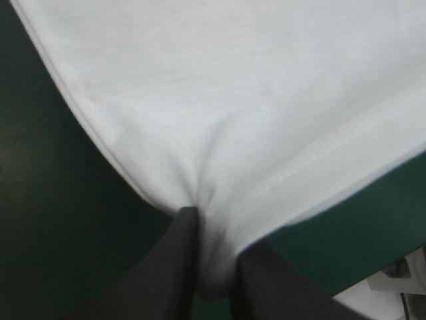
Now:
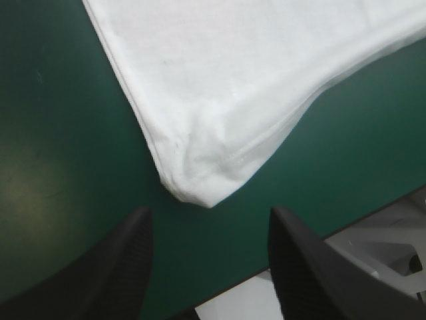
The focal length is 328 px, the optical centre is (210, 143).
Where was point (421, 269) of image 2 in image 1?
[408, 274]
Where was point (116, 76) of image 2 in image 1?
[101, 151]
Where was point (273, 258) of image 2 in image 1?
on the gripper
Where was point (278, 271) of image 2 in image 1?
on the gripper
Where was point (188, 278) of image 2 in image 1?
out of view
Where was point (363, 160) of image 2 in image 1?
[377, 219]
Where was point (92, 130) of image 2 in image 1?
[75, 215]
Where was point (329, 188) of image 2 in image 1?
[340, 250]
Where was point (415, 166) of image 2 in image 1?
out of view
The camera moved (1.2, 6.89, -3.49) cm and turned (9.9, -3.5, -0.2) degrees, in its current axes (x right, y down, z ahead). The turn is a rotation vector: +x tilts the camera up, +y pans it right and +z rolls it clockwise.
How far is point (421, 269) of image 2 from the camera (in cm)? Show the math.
Same point in image 1: (408, 274)
Lens distortion: small
Corrected for the turn = (408, 274) rotated by (-9.9, 3.5, 0.2) degrees = (456, 354)
Shift in y = 354 - 269 = 85 px
Pixels from centre = 354 - 143 = 211 px
Depth = (focal length * move down - pixels from centre * move ahead) / shift = (328 * 6.89 - 211 * (-3.49)) / 85 = (2259.92 - (-736.39)) / 85 = 2996.31 / 85 = 35.3 cm
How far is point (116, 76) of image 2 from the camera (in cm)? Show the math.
Same point in image 1: (101, 151)
Lens distortion: small
Corrected for the turn = (101, 151) rotated by (-9.9, 3.5, 0.2) degrees = (121, 208)
Shift in y = 208 - 76 = 132 px
Pixels from centre = 208 - 143 = 65 px
Depth = (focal length * move down - pixels from centre * move ahead) / shift = (328 * 6.89 - 65 * (-3.49)) / 132 = (2259.92 - (-226.85)) / 132 = 2486.77 / 132 = 18.8 cm
